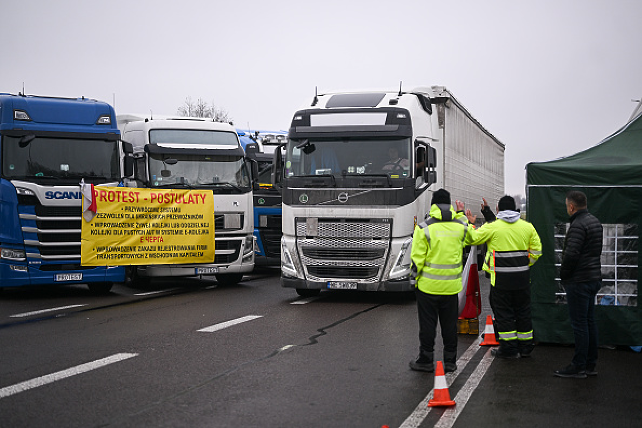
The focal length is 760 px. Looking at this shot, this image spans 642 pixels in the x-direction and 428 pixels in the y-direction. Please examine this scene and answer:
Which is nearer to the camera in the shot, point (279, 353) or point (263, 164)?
point (279, 353)

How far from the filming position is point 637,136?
10.1m

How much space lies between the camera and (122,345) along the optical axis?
9.41m

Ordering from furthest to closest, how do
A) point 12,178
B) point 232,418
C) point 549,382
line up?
point 12,178 → point 549,382 → point 232,418

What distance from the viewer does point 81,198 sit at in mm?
14469

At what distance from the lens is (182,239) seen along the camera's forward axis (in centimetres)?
1578

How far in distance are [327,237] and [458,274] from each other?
5594 millimetres

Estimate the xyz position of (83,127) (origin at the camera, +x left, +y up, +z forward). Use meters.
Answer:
(4.59, 1.68, 14.77)

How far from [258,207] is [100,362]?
34.8ft

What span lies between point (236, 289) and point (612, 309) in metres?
8.90

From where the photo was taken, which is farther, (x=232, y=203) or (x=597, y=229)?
(x=232, y=203)

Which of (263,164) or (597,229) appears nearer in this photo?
(597,229)

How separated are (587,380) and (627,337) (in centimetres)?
186

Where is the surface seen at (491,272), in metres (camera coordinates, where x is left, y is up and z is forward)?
(-1.99, -0.69, 8.92)

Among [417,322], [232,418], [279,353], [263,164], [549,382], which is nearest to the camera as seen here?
[232,418]

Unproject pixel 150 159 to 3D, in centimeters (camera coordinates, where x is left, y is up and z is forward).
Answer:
(354, 113, 1584)

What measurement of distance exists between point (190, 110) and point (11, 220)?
160 ft

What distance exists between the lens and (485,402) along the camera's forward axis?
21.9ft

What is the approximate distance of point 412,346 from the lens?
9367 millimetres

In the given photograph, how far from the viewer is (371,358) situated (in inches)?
339

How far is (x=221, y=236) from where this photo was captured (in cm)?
1617

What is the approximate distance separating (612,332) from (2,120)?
11.1 metres

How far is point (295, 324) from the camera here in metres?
11.2
